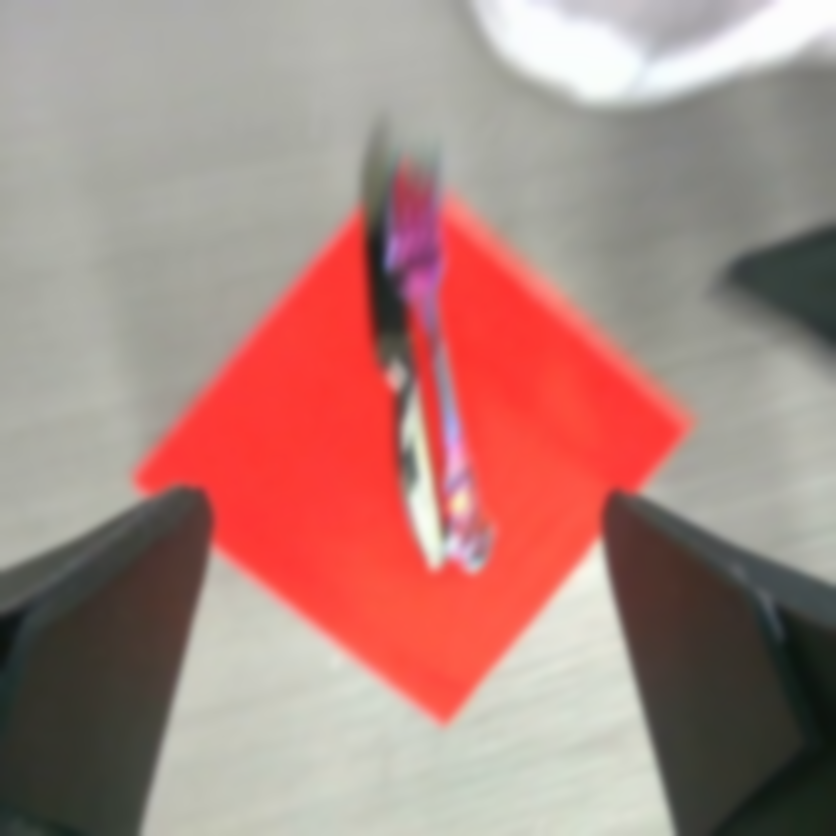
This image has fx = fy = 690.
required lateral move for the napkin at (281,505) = Left.
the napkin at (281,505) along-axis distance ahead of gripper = 10.3 centimeters.
